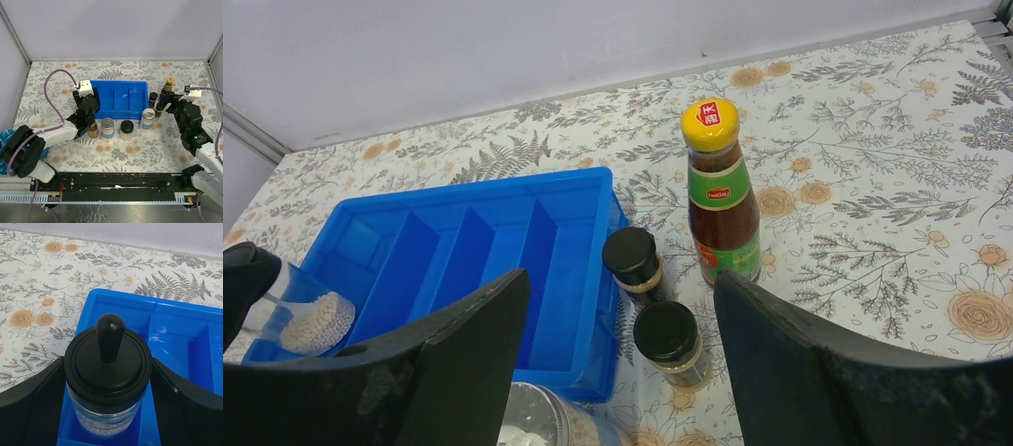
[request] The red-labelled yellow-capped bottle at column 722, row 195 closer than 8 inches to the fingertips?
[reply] Yep
